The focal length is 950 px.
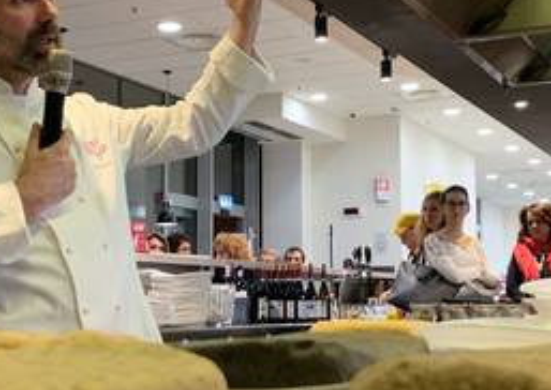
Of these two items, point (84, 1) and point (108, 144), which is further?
point (84, 1)

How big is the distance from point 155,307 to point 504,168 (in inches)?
579

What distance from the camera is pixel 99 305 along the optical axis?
1.81 metres

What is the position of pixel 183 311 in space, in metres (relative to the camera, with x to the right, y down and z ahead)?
(-0.48, 0.60, 4.86)

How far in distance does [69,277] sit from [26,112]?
14.3 inches

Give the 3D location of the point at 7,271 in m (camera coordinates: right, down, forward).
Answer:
(-0.49, 0.14, 1.73)

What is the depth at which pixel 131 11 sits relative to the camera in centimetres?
834

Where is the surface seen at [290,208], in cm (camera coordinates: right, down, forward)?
(22, 21, 1433)

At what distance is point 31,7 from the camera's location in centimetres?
181

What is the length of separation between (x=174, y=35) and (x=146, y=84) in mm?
2076

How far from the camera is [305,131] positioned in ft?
44.1

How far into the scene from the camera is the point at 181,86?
11297 millimetres

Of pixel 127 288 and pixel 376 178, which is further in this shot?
pixel 376 178

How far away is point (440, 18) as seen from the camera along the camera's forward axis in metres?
2.75

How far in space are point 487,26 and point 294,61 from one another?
293 inches

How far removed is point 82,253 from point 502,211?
2471 cm

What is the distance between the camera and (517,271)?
5.52m

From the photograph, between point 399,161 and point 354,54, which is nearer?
point 354,54

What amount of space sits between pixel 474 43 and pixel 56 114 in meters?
1.99

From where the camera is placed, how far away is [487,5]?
2.88 m

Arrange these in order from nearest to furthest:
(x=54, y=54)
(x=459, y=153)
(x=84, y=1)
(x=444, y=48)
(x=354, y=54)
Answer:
(x=54, y=54) → (x=444, y=48) → (x=84, y=1) → (x=354, y=54) → (x=459, y=153)

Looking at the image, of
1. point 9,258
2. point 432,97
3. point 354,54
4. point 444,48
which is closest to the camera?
point 9,258

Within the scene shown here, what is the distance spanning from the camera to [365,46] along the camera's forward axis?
953 centimetres
